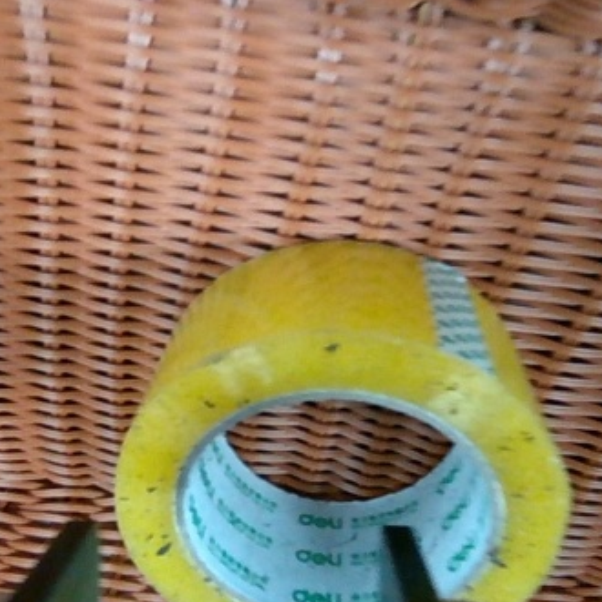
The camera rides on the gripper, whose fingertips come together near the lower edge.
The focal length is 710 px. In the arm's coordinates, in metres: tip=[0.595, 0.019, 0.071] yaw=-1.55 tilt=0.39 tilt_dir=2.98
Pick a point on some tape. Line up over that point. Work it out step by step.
Tape: at (314, 325)
Spot straight below the gripper: (266, 413)
Error right in the picture ≈ 0.016 m
Error up in the picture ≈ 0.057 m
Picture right, in the arm's axes = (cos(yaw), sin(yaw)) = (cos(-1.55), sin(-1.55)) = (0.021, -1.000)
Picture up, in the arm's axes = (-sin(yaw), cos(yaw)) = (1.000, 0.021)
Move = error right * picture right + error up * picture up = 0.016 * (0.021, -1.000) + 0.057 * (1.000, 0.021) = (0.057, -0.015) m
Goal = tip + move = (0.595, 0.019) + (0.057, -0.015) = (0.652, 0.004) m
Length of the move = sqrt(0.057^2 + (-0.015)^2) = 0.059 m
Lined up already (within 0.02 m)? 0.059 >= 0.02, so no
